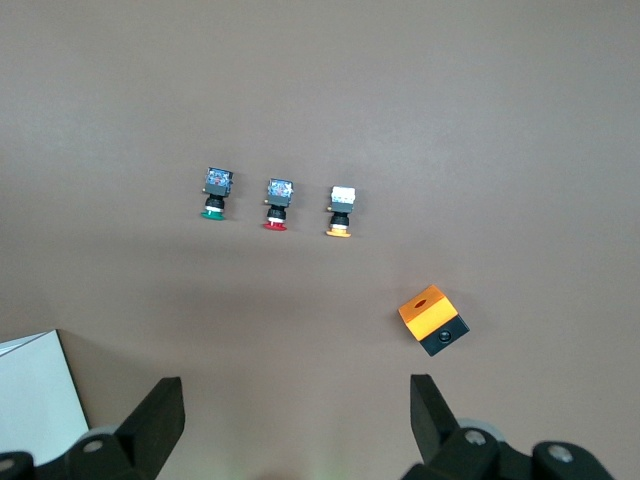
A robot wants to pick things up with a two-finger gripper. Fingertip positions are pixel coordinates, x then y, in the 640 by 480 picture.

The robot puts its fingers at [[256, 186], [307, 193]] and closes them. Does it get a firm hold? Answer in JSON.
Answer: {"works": true}

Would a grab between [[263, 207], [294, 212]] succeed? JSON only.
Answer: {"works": true}

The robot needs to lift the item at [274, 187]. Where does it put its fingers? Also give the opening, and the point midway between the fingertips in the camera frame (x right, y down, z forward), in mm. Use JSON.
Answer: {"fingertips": [[263, 202], [296, 207]], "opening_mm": 54, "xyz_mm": [-67, -58, 616]}

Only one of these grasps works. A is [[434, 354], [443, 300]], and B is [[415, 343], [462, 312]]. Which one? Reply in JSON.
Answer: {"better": "B", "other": "finger_hits_object"}

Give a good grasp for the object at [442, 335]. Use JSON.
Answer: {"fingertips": [[409, 337], [457, 303]]}

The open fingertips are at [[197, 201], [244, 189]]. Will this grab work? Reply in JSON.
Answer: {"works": true}

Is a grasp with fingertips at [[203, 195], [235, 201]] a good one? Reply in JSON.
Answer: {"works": true}

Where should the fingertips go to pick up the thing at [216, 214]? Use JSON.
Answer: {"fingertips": [[202, 190], [236, 198]]}

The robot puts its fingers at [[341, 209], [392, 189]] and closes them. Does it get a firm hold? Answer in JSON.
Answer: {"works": false, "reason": "finger_hits_object"}

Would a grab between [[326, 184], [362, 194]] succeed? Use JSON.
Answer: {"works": true}

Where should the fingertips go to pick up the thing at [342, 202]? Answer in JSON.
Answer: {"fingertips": [[332, 237], [342, 182]]}

